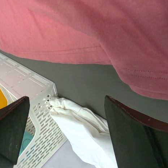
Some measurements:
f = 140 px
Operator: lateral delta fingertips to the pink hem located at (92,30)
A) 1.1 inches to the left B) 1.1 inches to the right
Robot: B
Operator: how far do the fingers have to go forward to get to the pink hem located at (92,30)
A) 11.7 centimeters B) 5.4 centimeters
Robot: B
